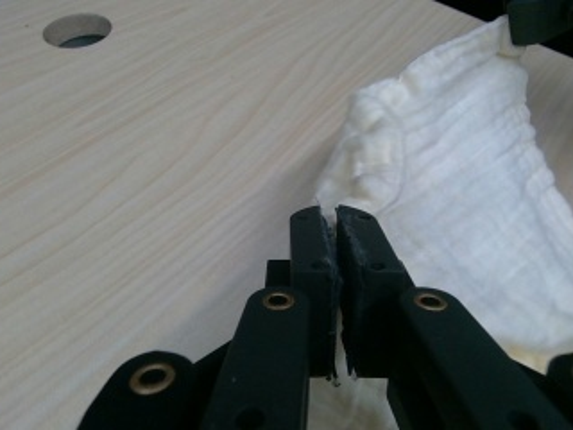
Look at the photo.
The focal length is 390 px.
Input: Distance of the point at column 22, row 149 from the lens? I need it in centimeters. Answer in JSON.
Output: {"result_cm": 22.7}
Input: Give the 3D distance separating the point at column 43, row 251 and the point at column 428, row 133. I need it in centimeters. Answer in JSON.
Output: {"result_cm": 18.8}
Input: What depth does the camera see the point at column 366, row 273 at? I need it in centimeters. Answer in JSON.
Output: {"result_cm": 7.8}
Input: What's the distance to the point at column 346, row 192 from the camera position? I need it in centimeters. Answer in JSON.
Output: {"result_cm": 15.1}
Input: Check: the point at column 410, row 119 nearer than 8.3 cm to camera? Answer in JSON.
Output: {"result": false}
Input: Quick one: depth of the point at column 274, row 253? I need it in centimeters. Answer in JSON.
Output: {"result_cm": 19.4}
